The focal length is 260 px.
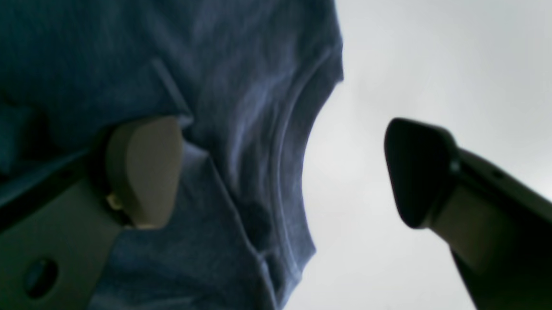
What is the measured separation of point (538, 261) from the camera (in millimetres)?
48

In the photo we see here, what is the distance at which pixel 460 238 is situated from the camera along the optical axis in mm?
64

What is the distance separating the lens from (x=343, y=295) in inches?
8.90

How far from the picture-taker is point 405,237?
0.751ft

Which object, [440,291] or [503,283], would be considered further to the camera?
[440,291]

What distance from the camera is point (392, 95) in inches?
8.07

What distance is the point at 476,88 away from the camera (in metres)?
0.216

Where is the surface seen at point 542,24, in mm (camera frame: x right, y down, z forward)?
(232, -114, 218)

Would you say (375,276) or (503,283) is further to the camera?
(375,276)

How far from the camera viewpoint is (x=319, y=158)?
20.4 cm

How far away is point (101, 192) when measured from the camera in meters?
0.066

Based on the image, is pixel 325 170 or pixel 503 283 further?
pixel 325 170

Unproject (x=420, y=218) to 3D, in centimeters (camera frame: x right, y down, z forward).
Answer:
(4.1, 1.8, 7.3)

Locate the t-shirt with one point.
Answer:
(241, 120)

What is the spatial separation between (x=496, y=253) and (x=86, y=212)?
92 millimetres

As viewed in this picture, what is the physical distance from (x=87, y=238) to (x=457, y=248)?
0.090 m

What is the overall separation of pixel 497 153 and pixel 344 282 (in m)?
0.179
